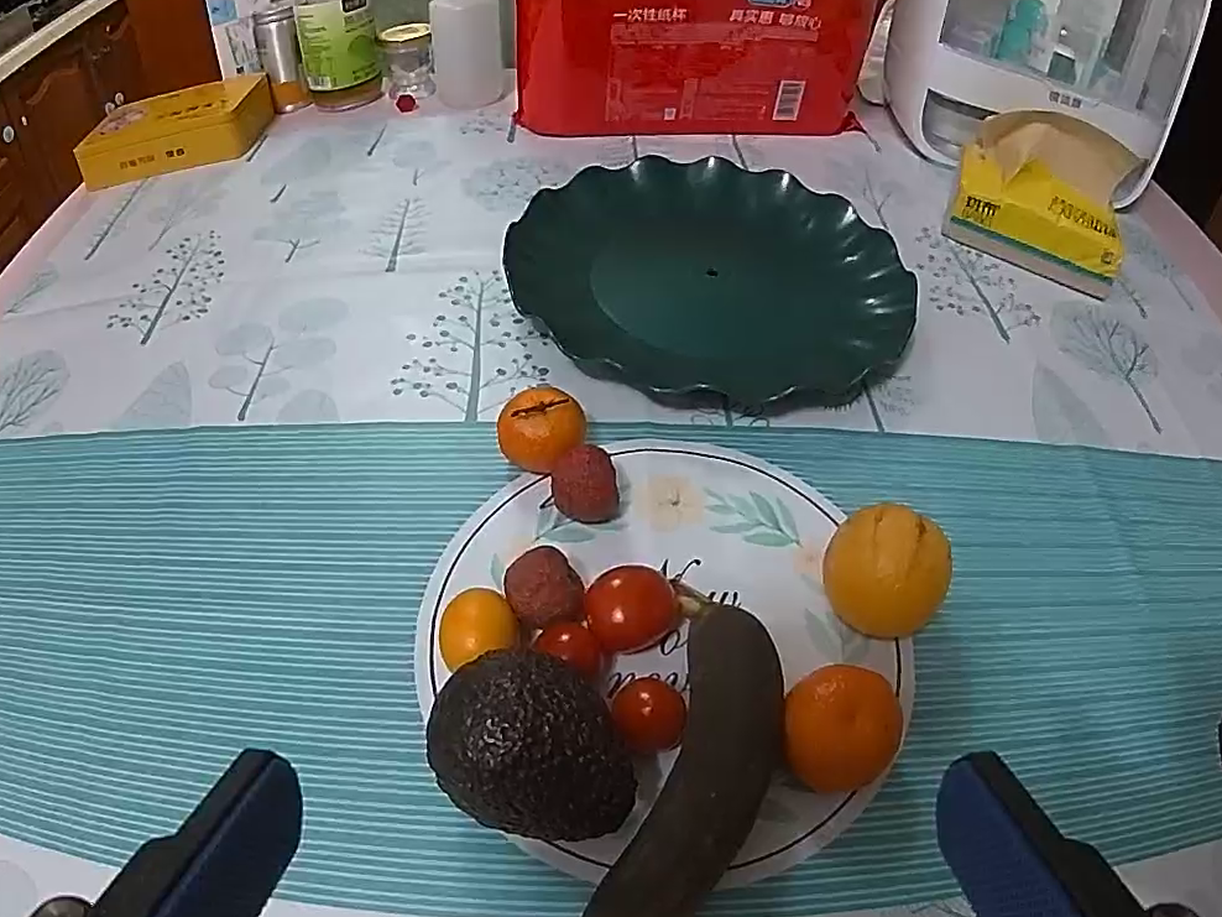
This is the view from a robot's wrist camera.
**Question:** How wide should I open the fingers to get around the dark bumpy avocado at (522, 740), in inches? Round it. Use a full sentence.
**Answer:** Edge to edge, the dark bumpy avocado at (522, 740) spans 2 in.

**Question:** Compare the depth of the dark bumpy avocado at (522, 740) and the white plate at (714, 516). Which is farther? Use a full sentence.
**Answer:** Of the pair the dark bumpy avocado at (522, 740) and the white plate at (714, 516), the one farther out is the white plate.

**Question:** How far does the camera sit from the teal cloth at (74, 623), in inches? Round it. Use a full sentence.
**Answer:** In this image, the depth of the teal cloth at (74, 623) is roughly 12 in.

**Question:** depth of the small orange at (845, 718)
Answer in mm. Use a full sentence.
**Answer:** Relative to the camera, the small orange at (845, 718) sits at a depth of 248 mm.

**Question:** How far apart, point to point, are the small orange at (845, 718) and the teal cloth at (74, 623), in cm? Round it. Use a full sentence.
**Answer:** The distance from the small orange at (845, 718) to the teal cloth at (74, 623) is 34 cm.

